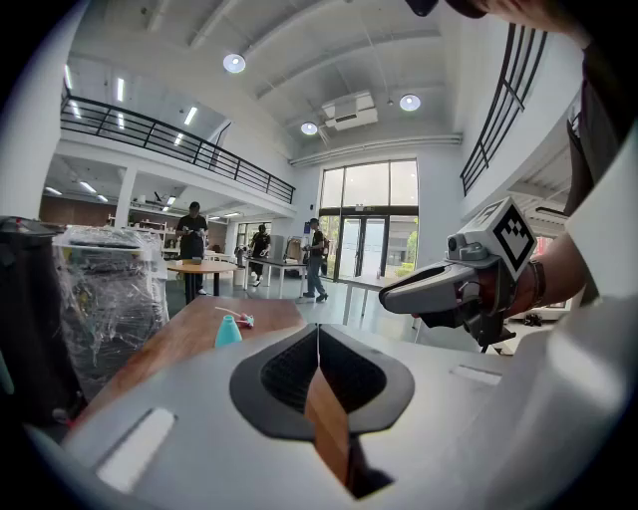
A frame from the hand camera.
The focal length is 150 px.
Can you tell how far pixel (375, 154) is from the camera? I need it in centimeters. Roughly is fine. ~402 cm.
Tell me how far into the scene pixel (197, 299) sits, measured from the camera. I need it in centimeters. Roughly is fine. ~69 cm.
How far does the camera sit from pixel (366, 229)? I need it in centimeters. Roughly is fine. ~463 cm.
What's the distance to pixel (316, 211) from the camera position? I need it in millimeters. ~5176 mm.
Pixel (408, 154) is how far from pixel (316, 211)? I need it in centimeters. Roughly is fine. ~341 cm.
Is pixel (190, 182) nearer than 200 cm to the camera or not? No.
